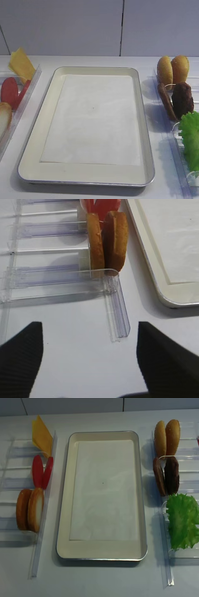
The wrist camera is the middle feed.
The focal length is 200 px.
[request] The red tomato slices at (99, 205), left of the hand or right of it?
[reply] right
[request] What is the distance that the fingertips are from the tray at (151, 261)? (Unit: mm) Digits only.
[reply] 277
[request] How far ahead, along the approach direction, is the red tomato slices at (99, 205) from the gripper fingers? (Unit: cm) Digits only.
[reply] 30.2
